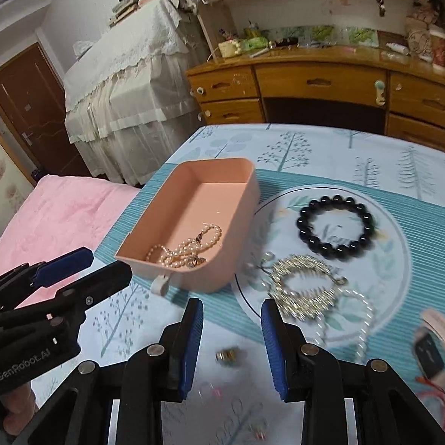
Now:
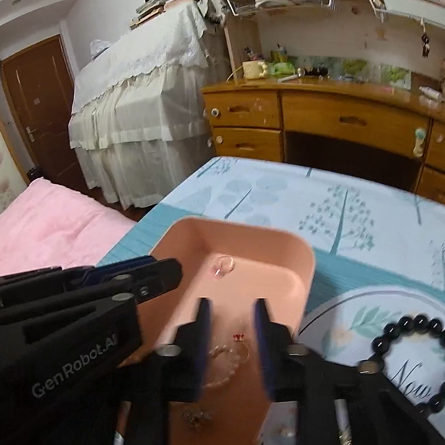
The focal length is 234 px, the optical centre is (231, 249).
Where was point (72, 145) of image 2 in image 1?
[71, 140]
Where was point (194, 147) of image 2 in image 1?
[187, 122]
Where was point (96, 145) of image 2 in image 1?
[96, 136]
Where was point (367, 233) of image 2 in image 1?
[304, 157]
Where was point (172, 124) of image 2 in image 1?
[164, 106]
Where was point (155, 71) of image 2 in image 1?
[141, 62]
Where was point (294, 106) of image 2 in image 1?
[267, 76]
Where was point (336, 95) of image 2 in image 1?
[301, 62]
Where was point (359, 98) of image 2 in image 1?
[321, 62]
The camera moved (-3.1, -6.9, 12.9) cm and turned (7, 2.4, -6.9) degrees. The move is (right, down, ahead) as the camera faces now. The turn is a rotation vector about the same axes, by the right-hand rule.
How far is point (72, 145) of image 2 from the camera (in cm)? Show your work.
Match in image 1: (71, 140)
Lens distortion: too large to triangulate
Depth ≈ 161.1 cm
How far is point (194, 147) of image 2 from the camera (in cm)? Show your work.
Match in image 1: (187, 122)
Lens distortion: too large to triangulate
Depth ≈ 101.6 cm
